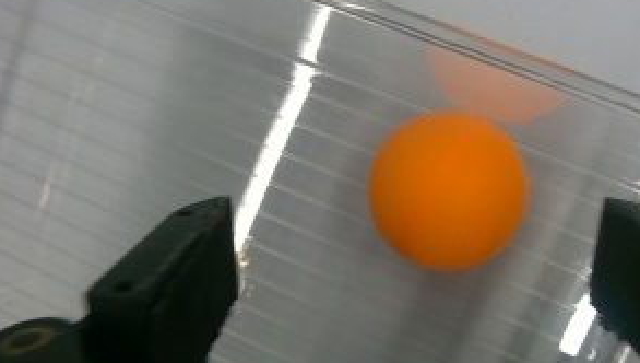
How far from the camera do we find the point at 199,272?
0.272ft

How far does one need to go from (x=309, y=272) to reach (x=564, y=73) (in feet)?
0.338

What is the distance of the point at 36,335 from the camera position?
0.068 m

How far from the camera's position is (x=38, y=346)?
0.065 meters

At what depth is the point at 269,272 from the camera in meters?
0.164

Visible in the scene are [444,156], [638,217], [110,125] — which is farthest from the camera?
[110,125]

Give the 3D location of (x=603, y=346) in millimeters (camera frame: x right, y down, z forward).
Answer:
(88, 51, 136)

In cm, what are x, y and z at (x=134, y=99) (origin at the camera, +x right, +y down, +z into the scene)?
(-6.4, -2.9, 17.5)

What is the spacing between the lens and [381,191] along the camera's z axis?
0.118 meters

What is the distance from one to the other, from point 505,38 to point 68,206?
6.46 inches

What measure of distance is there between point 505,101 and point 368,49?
0.047 meters

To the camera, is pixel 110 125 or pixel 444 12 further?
pixel 110 125

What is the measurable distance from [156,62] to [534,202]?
0.135m

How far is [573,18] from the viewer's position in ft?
0.447

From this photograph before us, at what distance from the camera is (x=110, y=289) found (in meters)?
0.069

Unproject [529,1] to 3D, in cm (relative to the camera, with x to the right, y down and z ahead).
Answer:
(6.4, -5.5, 14.0)

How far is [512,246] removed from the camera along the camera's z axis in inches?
5.61

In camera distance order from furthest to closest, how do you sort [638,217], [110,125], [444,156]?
[110,125], [444,156], [638,217]

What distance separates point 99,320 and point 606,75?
14.3cm

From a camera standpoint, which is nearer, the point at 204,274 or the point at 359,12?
the point at 204,274

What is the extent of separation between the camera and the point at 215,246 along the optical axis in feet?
0.295

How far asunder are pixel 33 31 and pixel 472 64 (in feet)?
0.516

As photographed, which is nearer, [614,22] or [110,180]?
[614,22]
